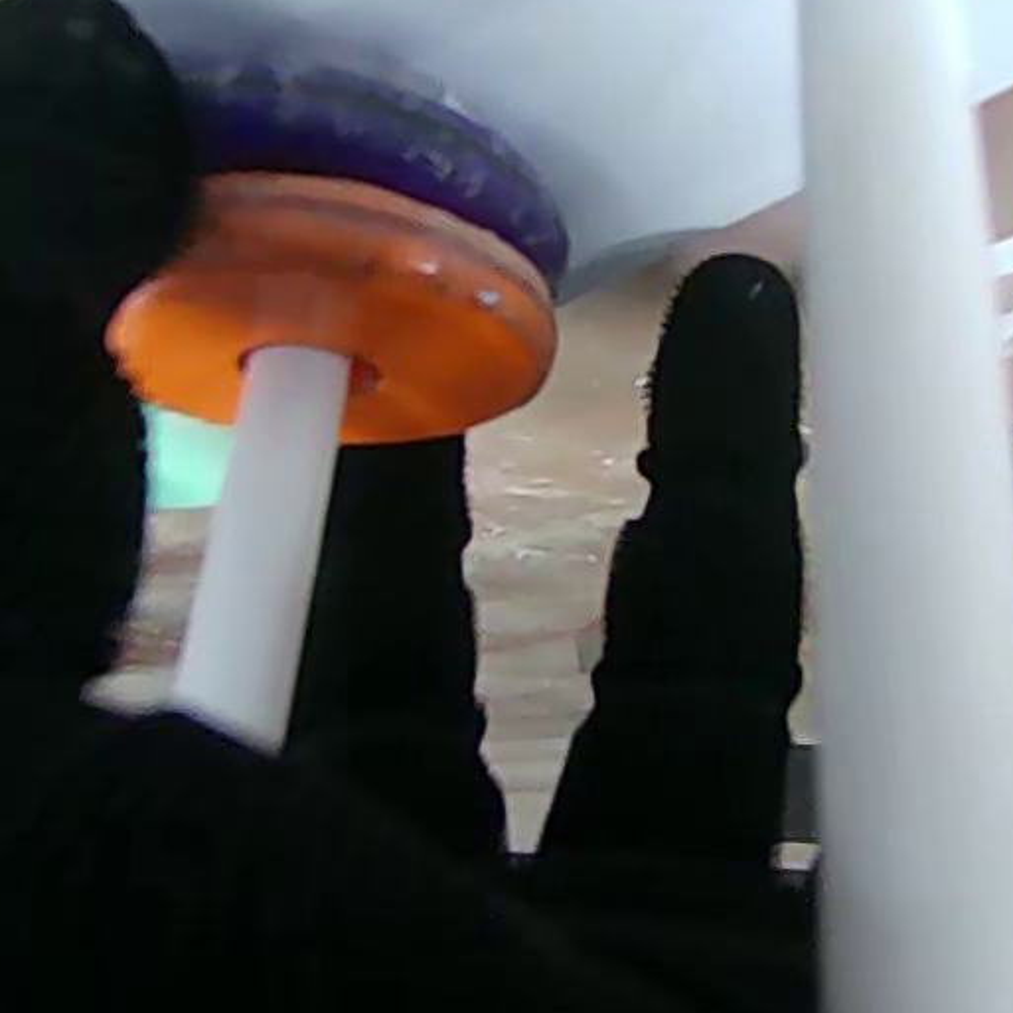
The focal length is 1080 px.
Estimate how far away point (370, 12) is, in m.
0.114
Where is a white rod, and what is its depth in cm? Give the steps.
Pixel: (271, 508)
Opposite edges: (211, 532), (317, 554)
Apparent size = √((317 − 211)² + (554 − 532)²) = 108 px
True size ≈ 1.1 cm
Distance from the camera = focal length × true size / apparent size = 1080 × 1.1 / 108 = 11.0 cm
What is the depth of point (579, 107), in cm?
12.7
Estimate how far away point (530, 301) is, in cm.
11.9
